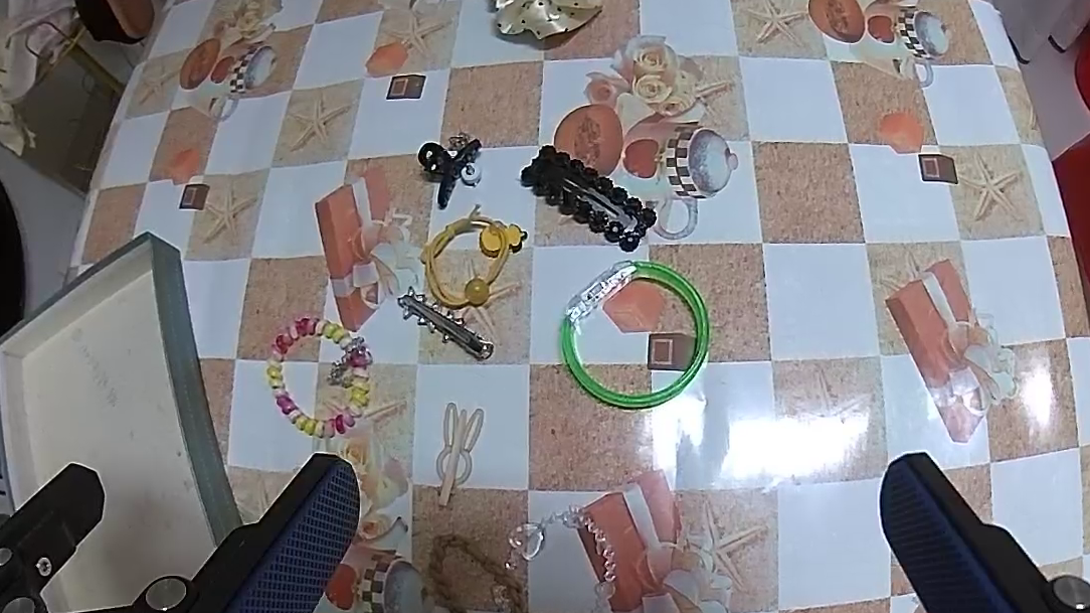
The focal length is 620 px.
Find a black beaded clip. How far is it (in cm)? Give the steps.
Location: (558, 176)
Endpoints: (532, 162), (644, 233)
Size in pixels = √((644 - 532)² + (233 - 162)²) = 133 px
Real size ≈ 7.9 cm
Distance = focal length · real size / size in pixels = 620 · 7.9 / 133 = 36.8 cm
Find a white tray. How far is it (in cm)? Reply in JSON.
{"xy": [100, 380], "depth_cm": 32.4}
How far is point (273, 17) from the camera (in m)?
0.42
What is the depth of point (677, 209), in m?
0.35
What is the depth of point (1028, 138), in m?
0.35
